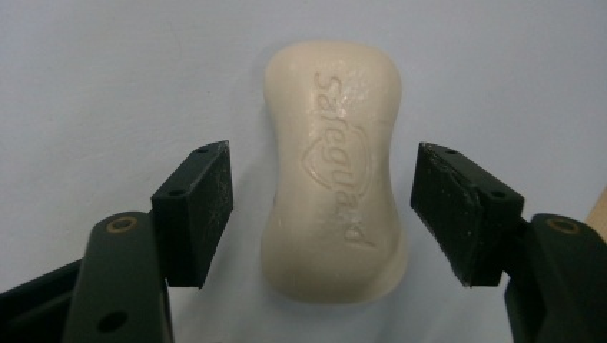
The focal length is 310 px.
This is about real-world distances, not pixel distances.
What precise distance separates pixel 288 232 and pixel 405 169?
0.064 metres

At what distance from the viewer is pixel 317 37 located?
140 mm

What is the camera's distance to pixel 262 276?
0.408 feet

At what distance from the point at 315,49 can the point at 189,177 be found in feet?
0.213

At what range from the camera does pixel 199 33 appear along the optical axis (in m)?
0.134

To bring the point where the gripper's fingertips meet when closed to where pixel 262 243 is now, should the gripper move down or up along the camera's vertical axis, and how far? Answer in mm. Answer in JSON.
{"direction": "down", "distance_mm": 30}

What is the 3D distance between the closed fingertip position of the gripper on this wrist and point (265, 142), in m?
0.033

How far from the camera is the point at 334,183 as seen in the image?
10.3 centimetres

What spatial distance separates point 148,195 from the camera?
124mm

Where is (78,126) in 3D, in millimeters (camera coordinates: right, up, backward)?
(-91, 18, -124)

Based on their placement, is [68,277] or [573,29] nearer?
[68,277]

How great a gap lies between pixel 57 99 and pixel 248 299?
0.111 m

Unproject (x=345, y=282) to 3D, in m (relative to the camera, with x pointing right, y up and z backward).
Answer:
(0.014, -0.036, -0.102)

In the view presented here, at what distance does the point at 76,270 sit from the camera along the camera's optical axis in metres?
0.065

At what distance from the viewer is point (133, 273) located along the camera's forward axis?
0.057 metres

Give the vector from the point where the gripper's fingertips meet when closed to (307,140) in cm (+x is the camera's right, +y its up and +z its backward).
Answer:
(-0.4, 0.6, 0.2)

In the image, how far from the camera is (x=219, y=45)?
0.441ft

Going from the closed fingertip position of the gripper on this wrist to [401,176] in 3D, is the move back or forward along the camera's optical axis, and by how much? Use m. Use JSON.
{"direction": "forward", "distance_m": 0.029}

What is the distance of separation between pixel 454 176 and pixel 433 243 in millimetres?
60

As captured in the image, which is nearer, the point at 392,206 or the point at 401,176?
the point at 392,206

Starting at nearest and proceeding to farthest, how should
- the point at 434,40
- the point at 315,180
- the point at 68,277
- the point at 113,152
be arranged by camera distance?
the point at 68,277 < the point at 315,180 < the point at 113,152 < the point at 434,40

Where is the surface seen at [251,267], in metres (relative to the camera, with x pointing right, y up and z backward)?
(-0.021, -0.039, -0.124)

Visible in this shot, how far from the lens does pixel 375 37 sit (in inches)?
5.65

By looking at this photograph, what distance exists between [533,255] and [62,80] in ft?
0.549

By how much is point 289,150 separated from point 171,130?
0.178ft

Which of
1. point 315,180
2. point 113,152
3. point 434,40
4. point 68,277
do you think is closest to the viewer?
point 68,277

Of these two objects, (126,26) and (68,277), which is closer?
(68,277)
